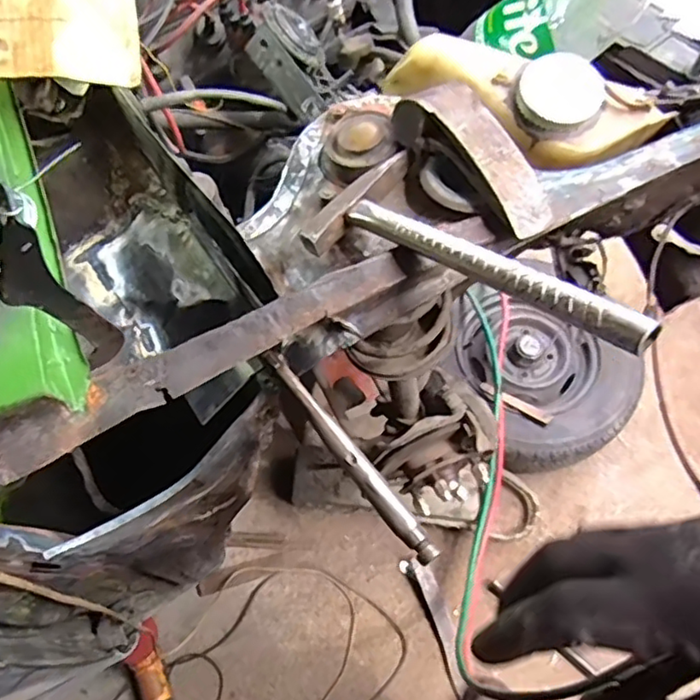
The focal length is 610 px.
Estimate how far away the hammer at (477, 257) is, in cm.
43.1
